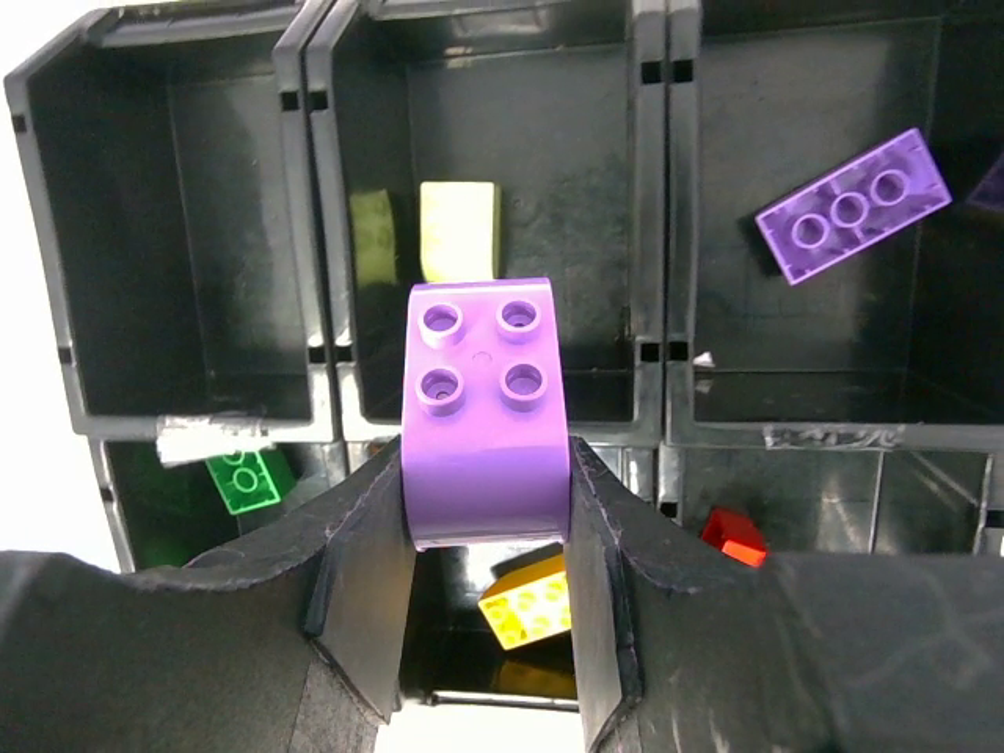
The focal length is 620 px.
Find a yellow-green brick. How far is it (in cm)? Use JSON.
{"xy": [458, 231], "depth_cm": 26.7}
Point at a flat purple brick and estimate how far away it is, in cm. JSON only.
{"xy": [852, 204], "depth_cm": 23.8}
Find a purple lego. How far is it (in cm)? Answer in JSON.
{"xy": [483, 411], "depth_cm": 12.4}
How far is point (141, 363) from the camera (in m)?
0.278
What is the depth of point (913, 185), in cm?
23.2
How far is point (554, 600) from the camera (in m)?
0.312
